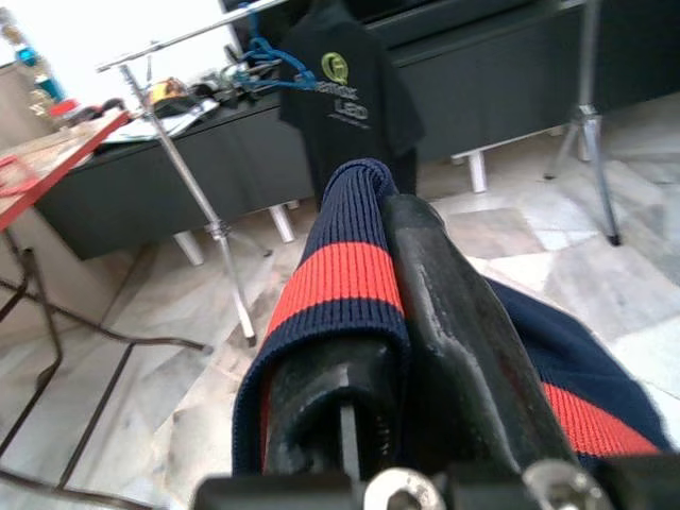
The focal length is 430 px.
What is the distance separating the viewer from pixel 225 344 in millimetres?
1238

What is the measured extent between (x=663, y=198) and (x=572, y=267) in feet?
1.178

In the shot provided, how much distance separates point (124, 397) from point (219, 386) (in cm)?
30.2

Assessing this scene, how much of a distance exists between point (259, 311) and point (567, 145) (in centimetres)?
102.4

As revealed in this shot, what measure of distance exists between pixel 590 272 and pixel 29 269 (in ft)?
4.438

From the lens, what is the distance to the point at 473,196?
142.0cm

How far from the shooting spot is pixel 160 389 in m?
1.186

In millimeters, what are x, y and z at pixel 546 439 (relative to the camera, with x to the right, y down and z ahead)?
(31, 28, 64)

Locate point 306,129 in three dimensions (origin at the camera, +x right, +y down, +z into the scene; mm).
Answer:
(-89, -327, 1147)

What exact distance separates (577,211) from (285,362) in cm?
133.4

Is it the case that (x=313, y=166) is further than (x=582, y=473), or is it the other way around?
(x=313, y=166)

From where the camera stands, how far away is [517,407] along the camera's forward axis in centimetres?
6.8

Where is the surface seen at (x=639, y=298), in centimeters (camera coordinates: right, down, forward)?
(67.3, 10.4, 96.2)

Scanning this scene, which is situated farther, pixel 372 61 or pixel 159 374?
pixel 159 374

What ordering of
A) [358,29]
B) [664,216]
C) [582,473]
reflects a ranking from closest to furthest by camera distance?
[582,473] < [358,29] < [664,216]

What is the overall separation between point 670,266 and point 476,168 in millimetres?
581

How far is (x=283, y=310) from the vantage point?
83 millimetres

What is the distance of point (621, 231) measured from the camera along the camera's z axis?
1.120 meters

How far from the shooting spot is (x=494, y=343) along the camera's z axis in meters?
0.077

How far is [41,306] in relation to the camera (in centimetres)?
109.7

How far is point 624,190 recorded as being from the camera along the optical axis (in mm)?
1229

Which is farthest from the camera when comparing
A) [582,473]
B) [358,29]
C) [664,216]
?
[664,216]

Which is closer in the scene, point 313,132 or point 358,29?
point 358,29
